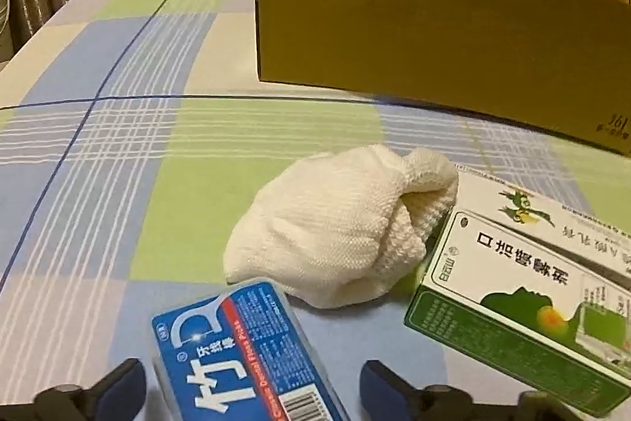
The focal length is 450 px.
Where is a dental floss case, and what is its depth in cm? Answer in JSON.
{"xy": [254, 384], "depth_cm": 14.2}
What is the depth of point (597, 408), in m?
0.15
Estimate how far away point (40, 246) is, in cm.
22.4
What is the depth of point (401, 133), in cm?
28.7
